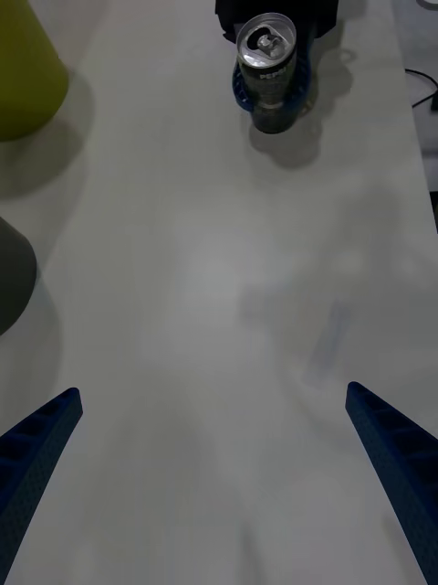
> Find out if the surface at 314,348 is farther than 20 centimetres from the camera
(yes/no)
yes
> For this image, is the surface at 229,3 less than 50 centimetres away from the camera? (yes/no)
yes
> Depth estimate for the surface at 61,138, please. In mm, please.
486
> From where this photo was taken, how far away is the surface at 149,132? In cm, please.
45.1
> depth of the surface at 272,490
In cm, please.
30.2
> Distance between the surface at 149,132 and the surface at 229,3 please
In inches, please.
6.5
